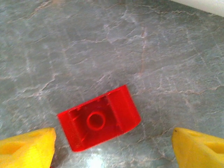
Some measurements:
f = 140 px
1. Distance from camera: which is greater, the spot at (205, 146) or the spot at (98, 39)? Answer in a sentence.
The spot at (98, 39) is farther.
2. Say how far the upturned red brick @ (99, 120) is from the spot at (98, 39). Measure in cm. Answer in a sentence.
The distance is about 7.0 cm.
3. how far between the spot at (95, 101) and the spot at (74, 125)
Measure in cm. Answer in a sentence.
It's about 2.3 cm.
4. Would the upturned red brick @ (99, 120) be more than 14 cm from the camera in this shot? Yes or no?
no
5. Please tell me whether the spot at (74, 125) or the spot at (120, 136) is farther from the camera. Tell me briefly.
The spot at (120, 136).
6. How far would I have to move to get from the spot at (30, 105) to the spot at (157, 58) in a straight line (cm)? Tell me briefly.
Best guess: 12.1 cm.
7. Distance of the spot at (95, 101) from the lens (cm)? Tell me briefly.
Around 10.2 cm.
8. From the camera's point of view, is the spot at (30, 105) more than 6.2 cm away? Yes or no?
yes
